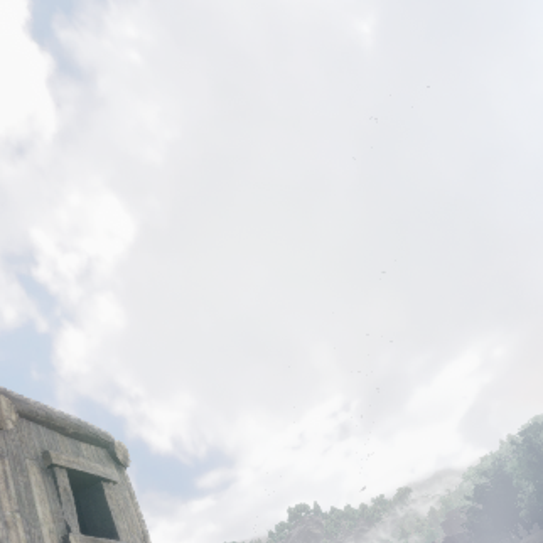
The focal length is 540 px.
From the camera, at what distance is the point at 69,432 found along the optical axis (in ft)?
24.5

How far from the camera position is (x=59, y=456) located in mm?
6735

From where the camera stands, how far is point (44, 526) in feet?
19.2

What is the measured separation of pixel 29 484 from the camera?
6.10 m

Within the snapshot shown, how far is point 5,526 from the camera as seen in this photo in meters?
5.40

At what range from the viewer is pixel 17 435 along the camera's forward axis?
6483mm

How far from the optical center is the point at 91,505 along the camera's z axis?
716 centimetres

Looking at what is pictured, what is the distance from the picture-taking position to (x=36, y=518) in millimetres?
5830

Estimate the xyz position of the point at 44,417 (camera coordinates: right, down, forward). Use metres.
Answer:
(-2.91, 1.97, 7.10)

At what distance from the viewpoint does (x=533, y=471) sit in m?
50.2

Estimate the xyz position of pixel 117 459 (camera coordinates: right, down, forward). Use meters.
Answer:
(-2.28, 2.89, 8.01)
